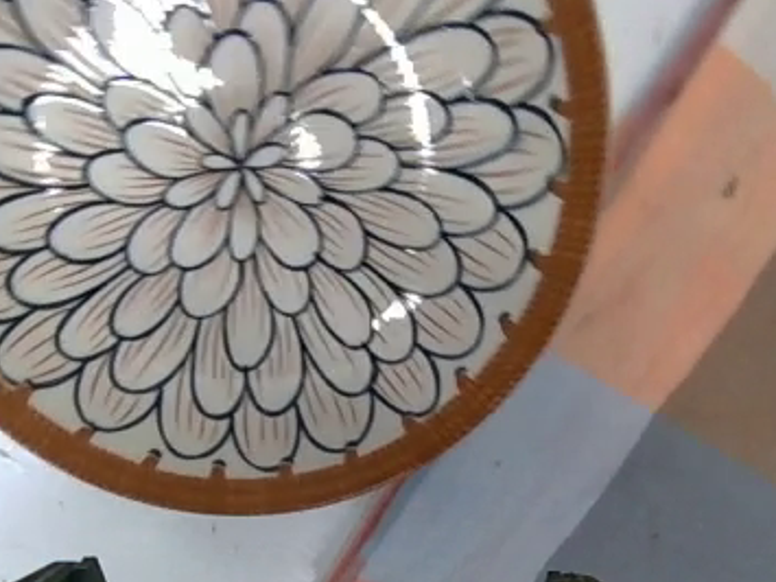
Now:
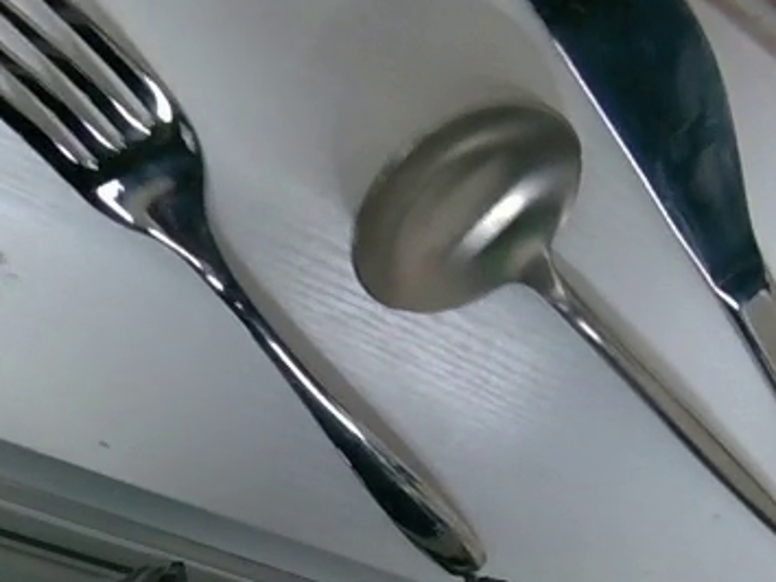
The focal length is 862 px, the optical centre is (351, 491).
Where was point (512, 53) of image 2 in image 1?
out of view
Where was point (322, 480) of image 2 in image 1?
out of view
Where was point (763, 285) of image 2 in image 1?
out of view
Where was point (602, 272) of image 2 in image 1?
out of view
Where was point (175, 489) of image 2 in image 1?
out of view
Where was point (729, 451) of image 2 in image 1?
out of view
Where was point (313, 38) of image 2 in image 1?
out of view
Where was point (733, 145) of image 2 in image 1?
out of view
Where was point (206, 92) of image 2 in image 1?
out of view
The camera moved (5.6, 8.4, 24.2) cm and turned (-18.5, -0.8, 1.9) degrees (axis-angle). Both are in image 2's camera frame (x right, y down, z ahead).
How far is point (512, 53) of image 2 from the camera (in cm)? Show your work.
Same point in image 1: out of view, so can't triangulate
Depth ≈ 15.9 cm
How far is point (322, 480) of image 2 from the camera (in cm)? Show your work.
Same point in image 1: out of view, so can't triangulate
Depth ≈ 22.5 cm
